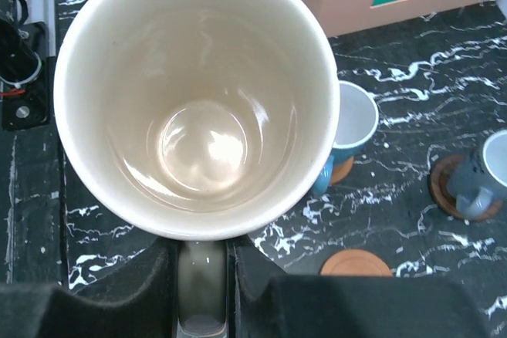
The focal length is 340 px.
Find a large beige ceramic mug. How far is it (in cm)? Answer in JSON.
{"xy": [197, 88], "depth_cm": 15.0}
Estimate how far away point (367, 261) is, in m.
0.400
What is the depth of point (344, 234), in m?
0.419
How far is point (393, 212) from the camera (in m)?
0.424
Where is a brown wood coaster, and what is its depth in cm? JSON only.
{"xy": [359, 262], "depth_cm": 40.0}
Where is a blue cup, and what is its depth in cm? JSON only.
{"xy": [359, 108], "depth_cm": 36.2}
